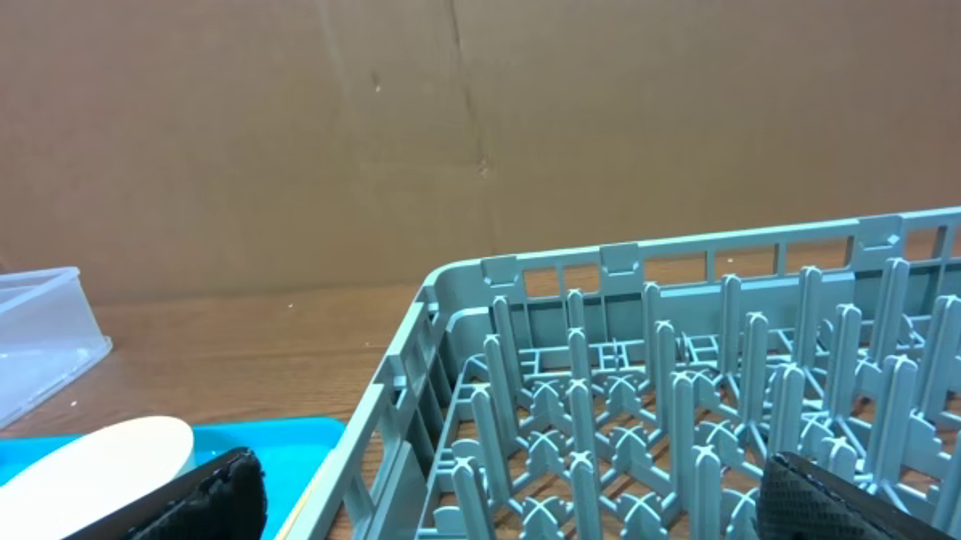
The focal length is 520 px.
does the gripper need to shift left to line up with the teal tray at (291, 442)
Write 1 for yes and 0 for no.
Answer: 1
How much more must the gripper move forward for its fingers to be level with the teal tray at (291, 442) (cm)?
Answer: 24.6 cm
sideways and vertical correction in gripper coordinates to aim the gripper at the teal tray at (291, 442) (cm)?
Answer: left by 17.2 cm; down by 20.8 cm
